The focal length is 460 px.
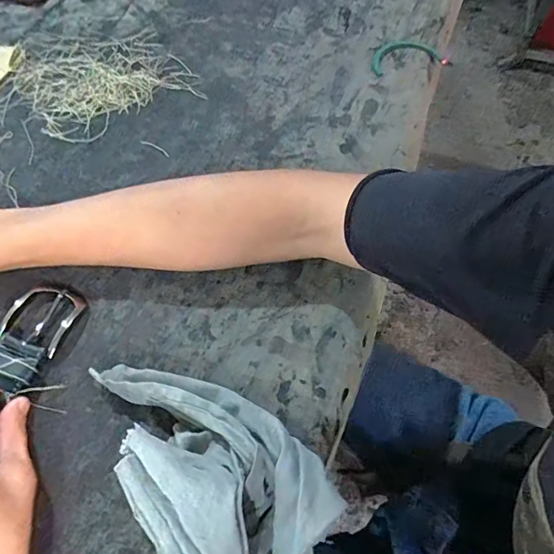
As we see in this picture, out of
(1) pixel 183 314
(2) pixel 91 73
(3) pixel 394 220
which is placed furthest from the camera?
(2) pixel 91 73

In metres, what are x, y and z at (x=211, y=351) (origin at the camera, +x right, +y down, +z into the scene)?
(-0.046, 0.052, 0.321)

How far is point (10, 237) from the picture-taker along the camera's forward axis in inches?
12.36

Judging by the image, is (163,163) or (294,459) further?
(163,163)

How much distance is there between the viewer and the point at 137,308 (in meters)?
0.34

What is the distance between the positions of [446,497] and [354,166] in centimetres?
35.4

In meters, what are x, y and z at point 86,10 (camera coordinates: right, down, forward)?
(-0.220, -0.309, 0.529)

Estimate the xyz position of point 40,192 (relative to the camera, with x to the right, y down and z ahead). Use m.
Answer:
(-0.201, -0.072, 0.390)

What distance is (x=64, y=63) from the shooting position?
47.7 centimetres

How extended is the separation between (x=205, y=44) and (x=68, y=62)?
145 mm

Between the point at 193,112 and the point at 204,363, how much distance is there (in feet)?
0.85

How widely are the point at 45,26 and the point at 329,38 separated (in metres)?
0.32

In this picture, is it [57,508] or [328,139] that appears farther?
[328,139]

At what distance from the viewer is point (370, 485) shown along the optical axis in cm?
58.8

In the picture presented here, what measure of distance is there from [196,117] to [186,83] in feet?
0.17

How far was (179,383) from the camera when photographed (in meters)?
0.30

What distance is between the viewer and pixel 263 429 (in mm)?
262

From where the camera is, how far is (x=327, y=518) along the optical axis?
0.769ft

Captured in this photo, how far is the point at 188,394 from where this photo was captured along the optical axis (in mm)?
274

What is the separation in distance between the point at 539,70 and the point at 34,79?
85.36 inches

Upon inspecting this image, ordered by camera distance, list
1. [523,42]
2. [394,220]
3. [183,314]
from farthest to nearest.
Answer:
[523,42] → [183,314] → [394,220]

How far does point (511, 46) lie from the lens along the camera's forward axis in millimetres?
2025

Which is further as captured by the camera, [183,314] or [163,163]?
[163,163]
